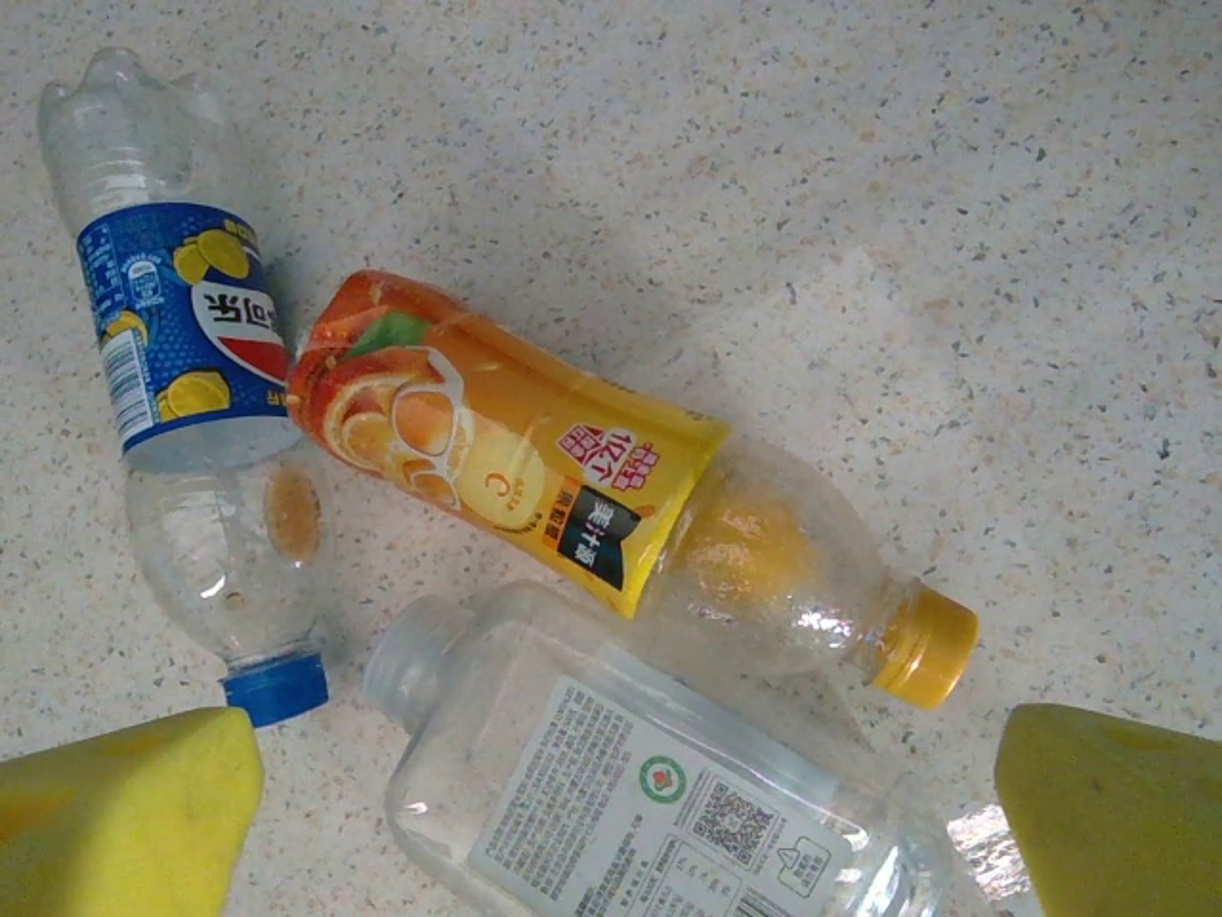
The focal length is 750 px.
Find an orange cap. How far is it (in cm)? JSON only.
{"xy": [930, 635], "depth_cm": 18.7}
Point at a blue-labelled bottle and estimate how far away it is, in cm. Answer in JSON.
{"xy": [142, 153], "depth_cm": 24.9}
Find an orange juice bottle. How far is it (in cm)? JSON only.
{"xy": [711, 535], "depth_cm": 18.7}
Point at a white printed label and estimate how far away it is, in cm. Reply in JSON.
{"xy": [617, 822], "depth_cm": 19.5}
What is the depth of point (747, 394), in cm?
24.7
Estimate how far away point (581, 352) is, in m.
0.26
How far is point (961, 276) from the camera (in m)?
0.23
